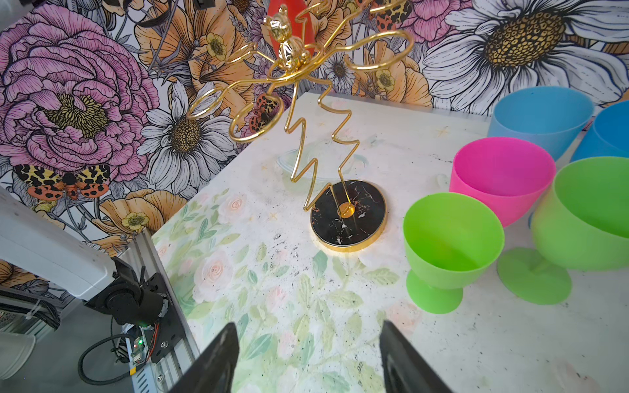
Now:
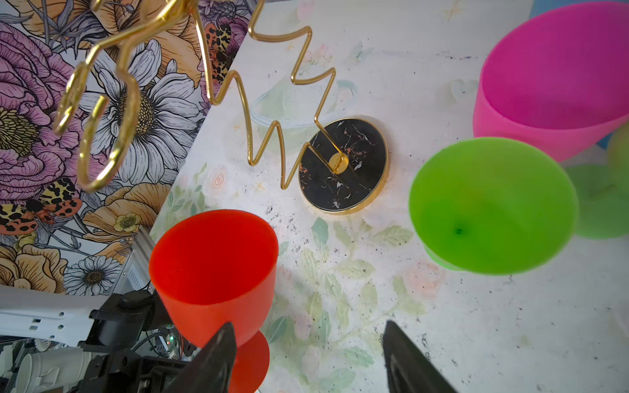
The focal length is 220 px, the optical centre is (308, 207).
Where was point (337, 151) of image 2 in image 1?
[347, 201]
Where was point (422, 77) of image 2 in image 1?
[417, 166]
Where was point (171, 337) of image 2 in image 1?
[140, 340]
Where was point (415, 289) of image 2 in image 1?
[396, 324]
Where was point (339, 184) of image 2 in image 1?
[344, 225]
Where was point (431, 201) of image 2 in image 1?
[417, 235]
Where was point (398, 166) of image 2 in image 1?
[393, 224]
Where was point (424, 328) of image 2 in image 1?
hidden
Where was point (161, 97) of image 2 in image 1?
[209, 129]
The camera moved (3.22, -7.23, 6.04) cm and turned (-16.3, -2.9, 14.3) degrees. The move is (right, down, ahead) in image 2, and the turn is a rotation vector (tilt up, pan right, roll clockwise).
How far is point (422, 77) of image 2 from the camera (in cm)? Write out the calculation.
In image 1: (417, 166)
Lens distortion: small, but non-square pixels can throw off triangulation
Estimated depth: about 34.7 cm
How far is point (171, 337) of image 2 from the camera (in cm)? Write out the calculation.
In image 1: (140, 340)
Lens distortion: small, but non-square pixels can throw off triangulation
Estimated depth: about 48.2 cm
